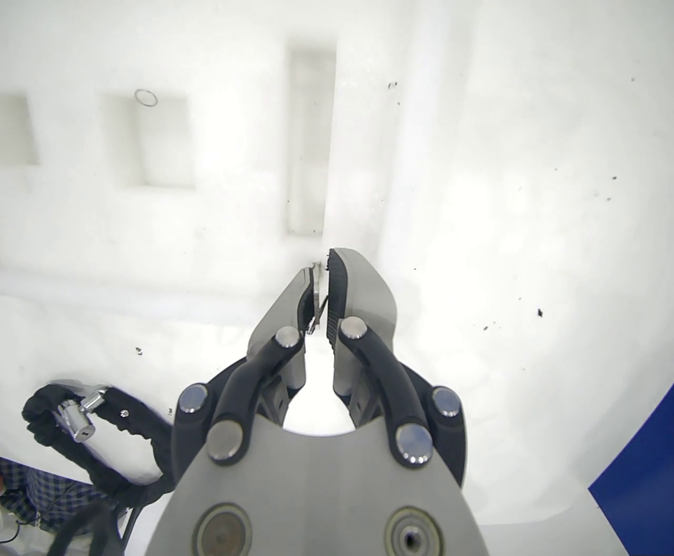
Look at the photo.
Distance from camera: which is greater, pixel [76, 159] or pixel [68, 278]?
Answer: pixel [68, 278]
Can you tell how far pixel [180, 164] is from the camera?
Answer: 14.0 centimetres
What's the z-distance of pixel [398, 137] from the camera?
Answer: 12.6 centimetres
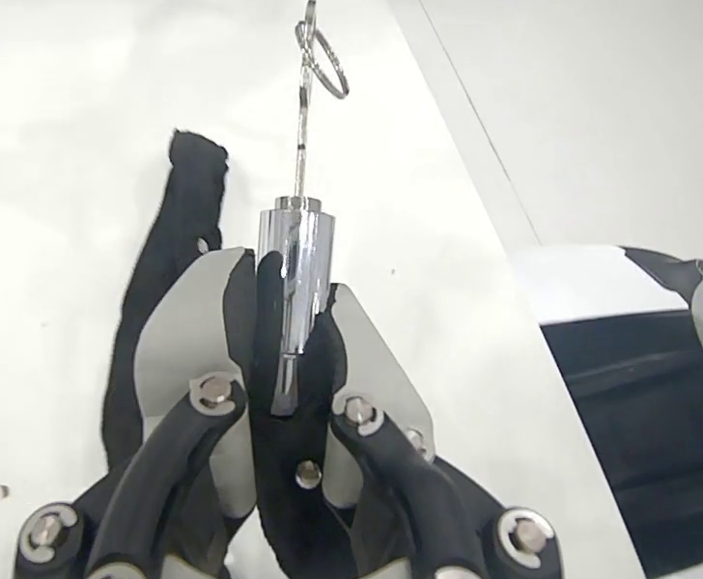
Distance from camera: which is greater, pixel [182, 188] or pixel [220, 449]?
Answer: pixel [182, 188]
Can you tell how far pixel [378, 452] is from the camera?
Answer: 8.2 centimetres
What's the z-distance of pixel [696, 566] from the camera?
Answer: 52.2 centimetres
